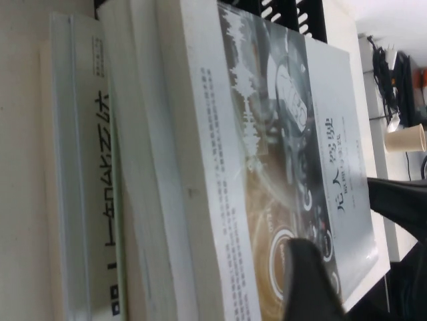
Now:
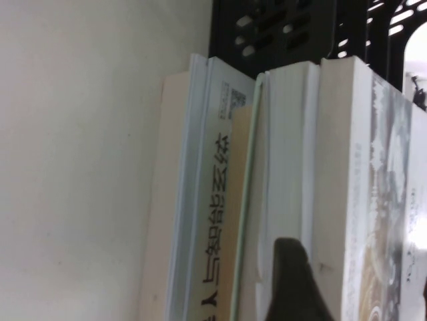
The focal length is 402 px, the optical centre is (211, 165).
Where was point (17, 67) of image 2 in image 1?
out of view
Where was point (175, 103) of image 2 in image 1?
[48, 69]
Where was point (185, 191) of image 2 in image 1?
[64, 155]
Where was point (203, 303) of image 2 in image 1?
[109, 267]
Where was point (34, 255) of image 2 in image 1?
out of view
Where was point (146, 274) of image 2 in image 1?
[50, 251]
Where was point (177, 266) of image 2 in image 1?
[68, 233]
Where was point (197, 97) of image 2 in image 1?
[62, 56]
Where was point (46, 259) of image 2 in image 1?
out of view
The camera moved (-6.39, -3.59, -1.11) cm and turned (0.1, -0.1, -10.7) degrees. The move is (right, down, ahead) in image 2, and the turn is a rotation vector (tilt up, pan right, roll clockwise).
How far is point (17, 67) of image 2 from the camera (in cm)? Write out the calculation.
In image 1: out of view, so can't triangulate
Depth ≈ 19.9 cm
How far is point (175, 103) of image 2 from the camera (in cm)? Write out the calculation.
In image 1: (48, 69)
Lens distortion: small
With the camera's turn undone = (48, 69) rotated by (-0.1, 0.1, 10.7) degrees = (69, 41)
Parallax in x = 69 - 175 = -106 px
Pixels from centre = 69 - 211 = -142 px
Depth = (focal length * move right - pixels from centre * move ahead) / parallax = (402 * (-6.39) - (-142) * (-1.11)) / (-106) = (-2568.78 - 157.62) / (-106) = -2726.4 / (-106) = 25.7 cm
